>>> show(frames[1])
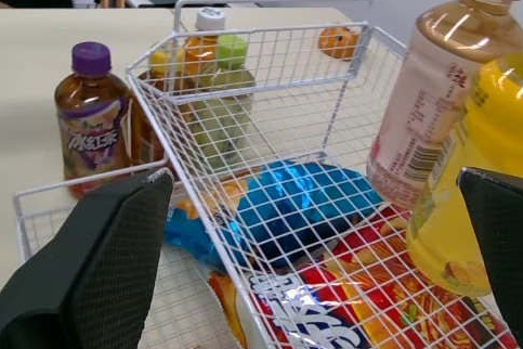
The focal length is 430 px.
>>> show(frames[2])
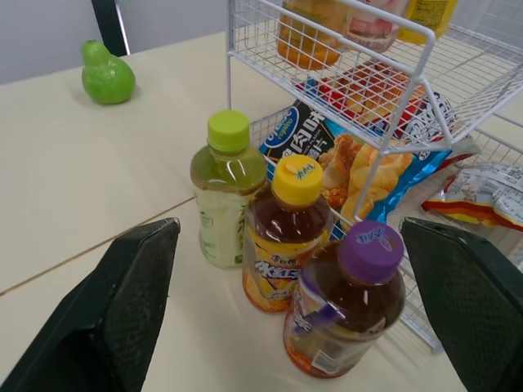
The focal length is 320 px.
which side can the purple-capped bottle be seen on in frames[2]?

Right.

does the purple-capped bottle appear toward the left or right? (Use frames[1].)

Left.

